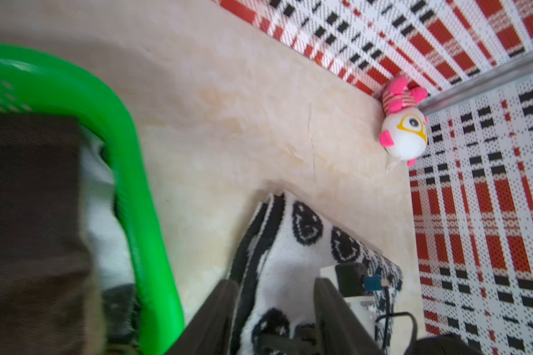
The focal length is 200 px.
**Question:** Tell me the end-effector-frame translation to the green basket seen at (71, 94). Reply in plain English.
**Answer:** Move 156 millimeters to the left, 71 millimeters up and 102 millimeters forward.

